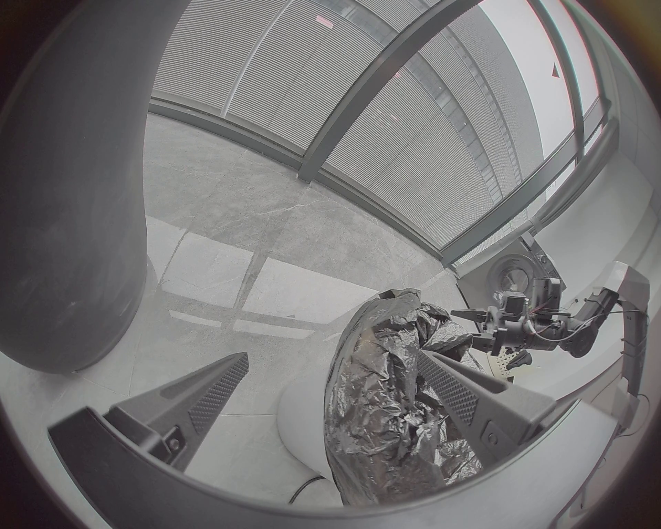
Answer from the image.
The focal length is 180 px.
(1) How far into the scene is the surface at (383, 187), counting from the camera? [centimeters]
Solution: 98.6 centimeters
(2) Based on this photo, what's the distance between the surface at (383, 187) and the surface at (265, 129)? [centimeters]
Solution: 70.7 centimeters
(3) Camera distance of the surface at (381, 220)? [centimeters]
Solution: 110.8 centimeters
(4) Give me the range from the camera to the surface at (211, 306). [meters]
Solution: 0.279 meters
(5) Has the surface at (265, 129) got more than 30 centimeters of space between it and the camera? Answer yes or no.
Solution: yes
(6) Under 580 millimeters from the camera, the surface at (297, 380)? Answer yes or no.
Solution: yes
